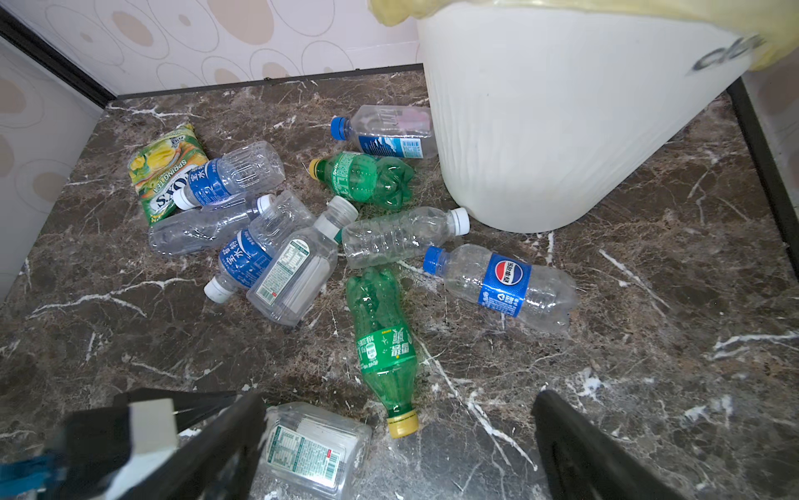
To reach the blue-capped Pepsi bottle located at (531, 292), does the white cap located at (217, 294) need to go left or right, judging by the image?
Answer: right
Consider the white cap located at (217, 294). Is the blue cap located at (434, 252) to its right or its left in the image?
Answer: right
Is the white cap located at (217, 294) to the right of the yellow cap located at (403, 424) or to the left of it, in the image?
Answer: left
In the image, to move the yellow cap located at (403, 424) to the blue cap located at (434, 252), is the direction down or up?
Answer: up
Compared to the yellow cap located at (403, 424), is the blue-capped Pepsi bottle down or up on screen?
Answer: up
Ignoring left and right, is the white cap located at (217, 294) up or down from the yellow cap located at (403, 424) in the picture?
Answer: up
